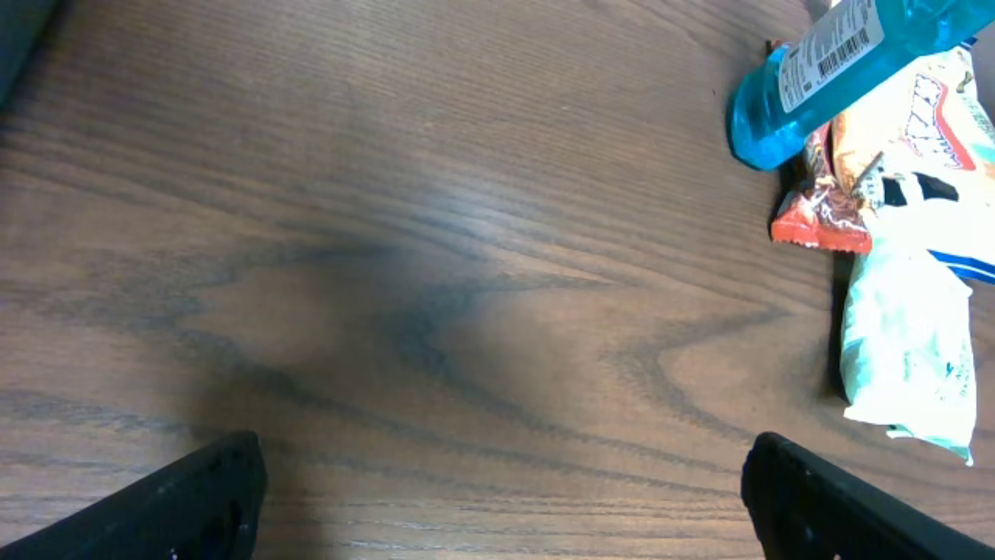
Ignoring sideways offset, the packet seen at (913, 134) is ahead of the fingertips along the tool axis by 27.5 cm.
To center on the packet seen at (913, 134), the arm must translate right.
